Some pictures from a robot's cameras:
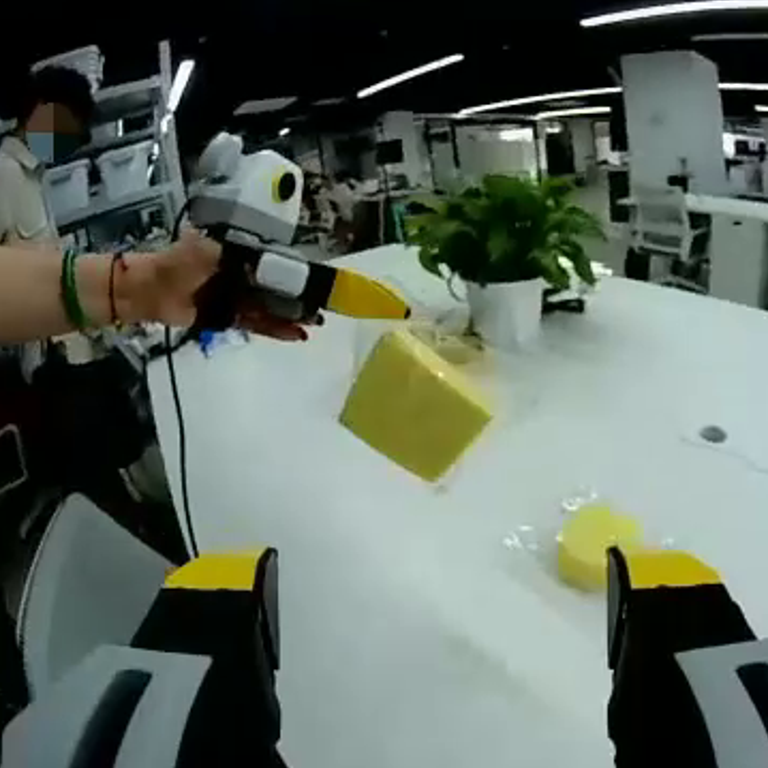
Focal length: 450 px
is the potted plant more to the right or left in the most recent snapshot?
right

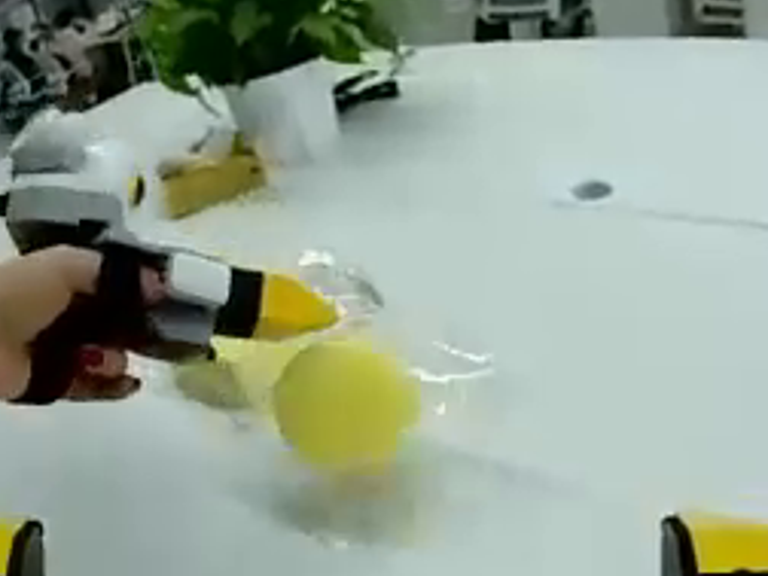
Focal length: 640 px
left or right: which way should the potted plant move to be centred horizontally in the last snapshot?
right

